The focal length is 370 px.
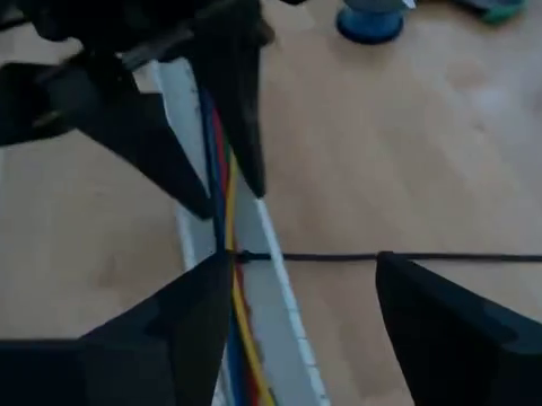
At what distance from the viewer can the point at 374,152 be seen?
12.46 inches

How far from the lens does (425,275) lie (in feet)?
0.283

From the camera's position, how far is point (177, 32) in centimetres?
15.3

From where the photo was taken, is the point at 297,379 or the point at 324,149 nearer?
the point at 297,379

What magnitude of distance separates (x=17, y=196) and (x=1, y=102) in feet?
0.538

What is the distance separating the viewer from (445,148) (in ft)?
1.042

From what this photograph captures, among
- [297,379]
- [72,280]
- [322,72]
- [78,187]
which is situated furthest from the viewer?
[322,72]

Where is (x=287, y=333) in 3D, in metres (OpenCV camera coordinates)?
(0.010, 0.082, 0.228)

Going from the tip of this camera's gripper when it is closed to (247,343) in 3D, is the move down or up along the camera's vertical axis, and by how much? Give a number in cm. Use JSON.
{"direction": "down", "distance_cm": 6.5}

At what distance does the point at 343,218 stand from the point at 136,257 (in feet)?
0.518

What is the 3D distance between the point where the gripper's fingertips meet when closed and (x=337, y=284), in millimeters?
152

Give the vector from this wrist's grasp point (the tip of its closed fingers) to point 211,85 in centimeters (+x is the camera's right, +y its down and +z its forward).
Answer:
(-3.8, -7.2, 5.5)

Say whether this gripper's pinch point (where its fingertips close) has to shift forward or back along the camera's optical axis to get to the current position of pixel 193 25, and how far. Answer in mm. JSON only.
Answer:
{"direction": "forward", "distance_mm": 42}

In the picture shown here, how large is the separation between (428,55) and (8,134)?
0.385 metres

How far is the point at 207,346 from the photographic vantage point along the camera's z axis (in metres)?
0.081

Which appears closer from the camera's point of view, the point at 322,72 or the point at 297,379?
the point at 297,379

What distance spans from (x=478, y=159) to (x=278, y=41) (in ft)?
0.792

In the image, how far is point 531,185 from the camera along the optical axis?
0.293 meters

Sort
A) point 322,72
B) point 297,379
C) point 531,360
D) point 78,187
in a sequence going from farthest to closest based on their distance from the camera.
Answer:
point 322,72, point 78,187, point 297,379, point 531,360

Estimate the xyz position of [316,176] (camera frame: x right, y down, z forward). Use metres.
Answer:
(0.038, -0.022, 0.304)

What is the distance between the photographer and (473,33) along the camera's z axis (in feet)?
1.337

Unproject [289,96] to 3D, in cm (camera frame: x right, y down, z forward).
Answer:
(1.8, -10.4, 35.8)

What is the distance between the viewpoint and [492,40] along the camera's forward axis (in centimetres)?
40.2

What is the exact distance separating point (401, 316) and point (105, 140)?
14.8 cm

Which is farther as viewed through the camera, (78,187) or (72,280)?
(78,187)

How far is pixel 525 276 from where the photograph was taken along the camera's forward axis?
250 mm

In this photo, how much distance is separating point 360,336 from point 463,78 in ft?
0.944
